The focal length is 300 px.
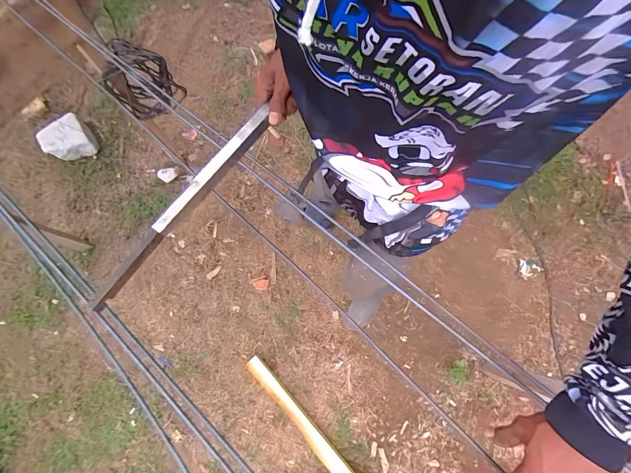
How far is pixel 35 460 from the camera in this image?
3.582 feet

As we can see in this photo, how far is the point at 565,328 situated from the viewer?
1.210 meters

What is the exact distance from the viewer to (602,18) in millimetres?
142

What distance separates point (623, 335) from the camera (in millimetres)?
296

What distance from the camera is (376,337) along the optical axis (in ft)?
3.871

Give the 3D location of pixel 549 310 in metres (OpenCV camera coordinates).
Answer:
(0.940, 0.301, 1.229)

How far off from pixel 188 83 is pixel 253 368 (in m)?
1.392

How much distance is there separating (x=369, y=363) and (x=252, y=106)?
1.313 meters

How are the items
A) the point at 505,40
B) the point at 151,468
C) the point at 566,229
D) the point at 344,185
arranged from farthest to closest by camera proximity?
the point at 566,229, the point at 151,468, the point at 344,185, the point at 505,40

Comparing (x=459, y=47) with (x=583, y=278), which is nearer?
(x=459, y=47)

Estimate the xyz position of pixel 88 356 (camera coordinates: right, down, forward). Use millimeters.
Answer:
(-908, 481, 1201)

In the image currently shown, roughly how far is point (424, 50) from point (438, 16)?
0.025 meters

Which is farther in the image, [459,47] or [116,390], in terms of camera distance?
[116,390]

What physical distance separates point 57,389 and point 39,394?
0.225ft

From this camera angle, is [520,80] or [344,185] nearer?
[520,80]

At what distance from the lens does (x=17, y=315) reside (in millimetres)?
1241

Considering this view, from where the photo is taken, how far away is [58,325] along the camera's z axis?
1234mm

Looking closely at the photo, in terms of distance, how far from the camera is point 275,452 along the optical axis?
1.097m

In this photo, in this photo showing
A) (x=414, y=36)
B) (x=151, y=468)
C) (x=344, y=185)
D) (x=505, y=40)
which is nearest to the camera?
(x=505, y=40)

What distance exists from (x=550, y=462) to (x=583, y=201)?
1.506 m

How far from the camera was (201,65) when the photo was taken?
157.3 cm

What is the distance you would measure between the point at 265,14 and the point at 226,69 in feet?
1.314

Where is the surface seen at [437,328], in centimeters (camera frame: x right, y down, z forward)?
(48.6, 36.8, 120.9)
